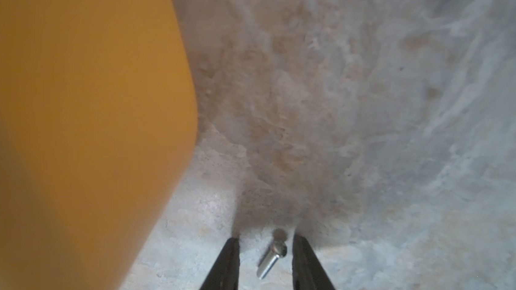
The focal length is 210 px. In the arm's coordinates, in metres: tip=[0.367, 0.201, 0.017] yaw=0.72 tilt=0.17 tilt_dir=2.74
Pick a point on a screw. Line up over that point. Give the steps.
Screw: pixel (277, 251)
Going straight down, the gripper lands at: (267, 244)
Gap right in the picture: about 0.005 m
Gap up in the picture: about -0.004 m
Picture right, in the arm's axes = (cos(yaw), sin(yaw)) = (cos(0.72), sin(0.72)) = (0.752, 0.659)
Picture up, in the arm's axes = (-sin(yaw), cos(yaw)) = (-0.659, 0.752)
Move = gap right * picture right + gap up * picture up = 0.005 * (0.752, 0.659) + (-0.004) * (-0.659, 0.752) = (0.006, 0.000) m
Goal = tip + move = (0.367, 0.201) + (0.006, 0.000) = (0.373, 0.201) m
Distance to move = sqrt(0.006^2 + 0.000^2) = 0.006 m
Lined up already (within 0.02 m)? 0.006 < 0.02, so yes
